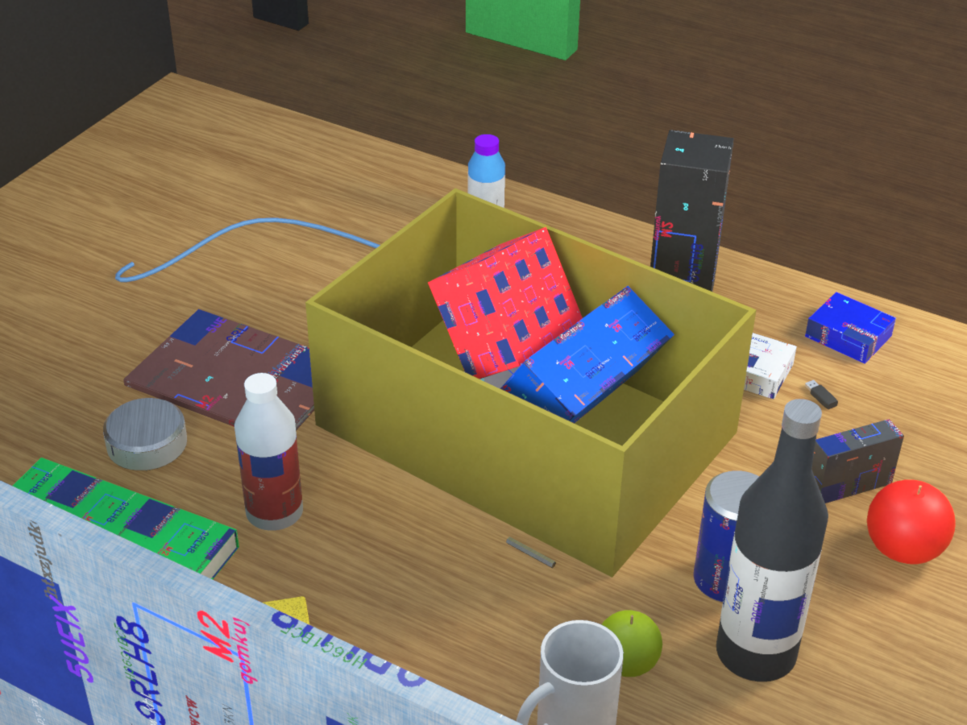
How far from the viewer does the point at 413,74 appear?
3.940 m

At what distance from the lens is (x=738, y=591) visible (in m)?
1.346

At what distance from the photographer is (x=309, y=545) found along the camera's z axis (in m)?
1.525

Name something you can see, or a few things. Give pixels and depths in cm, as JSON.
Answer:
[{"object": "box", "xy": [506, 304], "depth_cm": 151.0}]

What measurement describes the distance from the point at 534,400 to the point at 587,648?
10.36 inches

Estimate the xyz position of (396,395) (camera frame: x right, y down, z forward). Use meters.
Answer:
(-0.089, 0.034, 1.546)

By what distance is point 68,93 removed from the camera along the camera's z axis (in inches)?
81.41

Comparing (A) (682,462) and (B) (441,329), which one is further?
(B) (441,329)

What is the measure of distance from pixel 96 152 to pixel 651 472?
100.2 centimetres

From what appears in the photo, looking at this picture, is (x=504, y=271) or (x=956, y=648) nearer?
(x=956, y=648)

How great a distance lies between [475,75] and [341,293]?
2.446 metres

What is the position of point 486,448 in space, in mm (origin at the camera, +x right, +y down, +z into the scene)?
(3, 85, 1505)

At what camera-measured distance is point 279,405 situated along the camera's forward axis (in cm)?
146.6

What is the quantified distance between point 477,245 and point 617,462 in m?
0.426

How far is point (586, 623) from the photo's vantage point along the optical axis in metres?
1.321

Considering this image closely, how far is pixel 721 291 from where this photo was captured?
1.854 meters

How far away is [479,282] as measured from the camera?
1488mm

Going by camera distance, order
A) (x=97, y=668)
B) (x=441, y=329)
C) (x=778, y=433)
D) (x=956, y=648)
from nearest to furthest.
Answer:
(x=97, y=668), (x=956, y=648), (x=778, y=433), (x=441, y=329)
